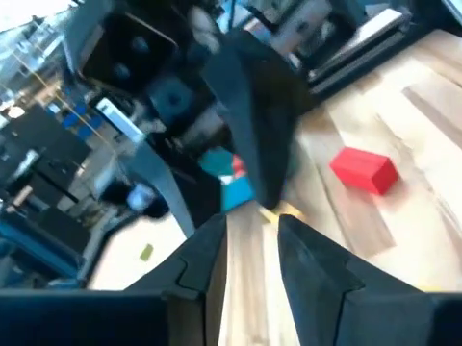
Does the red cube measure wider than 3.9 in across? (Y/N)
N
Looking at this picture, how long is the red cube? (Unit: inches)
2.7 in
